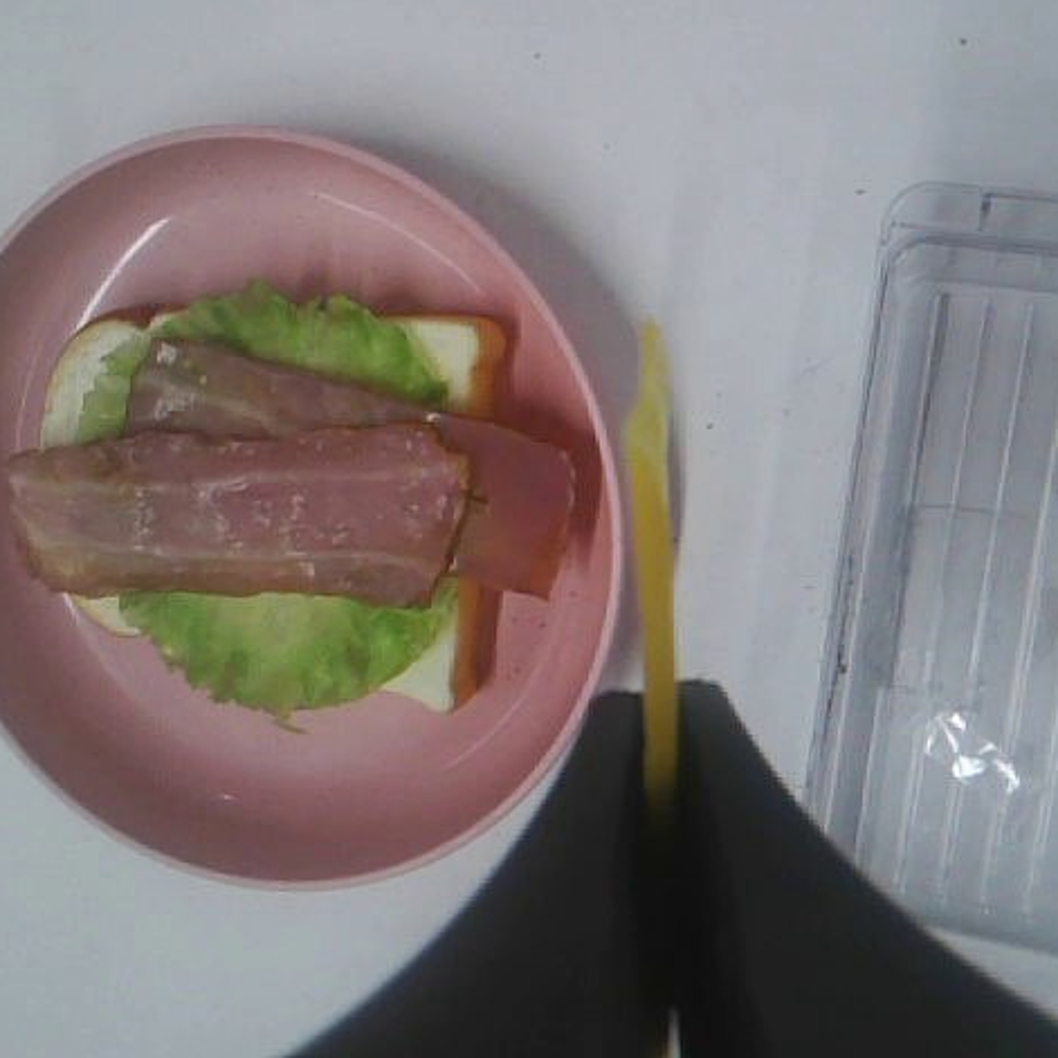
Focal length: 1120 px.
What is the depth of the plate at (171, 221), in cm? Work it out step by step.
Physical size: about 20.9 cm
Edges: (274, 131), (274, 881)
Size in the image = 881 - 131 = 750 px
Distance from the camera = focal length * physical size / size in the image = 1120 * 20.9 / 750 = 31.2 cm
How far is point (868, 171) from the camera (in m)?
0.290
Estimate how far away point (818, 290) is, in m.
0.296
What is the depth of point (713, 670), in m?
0.315
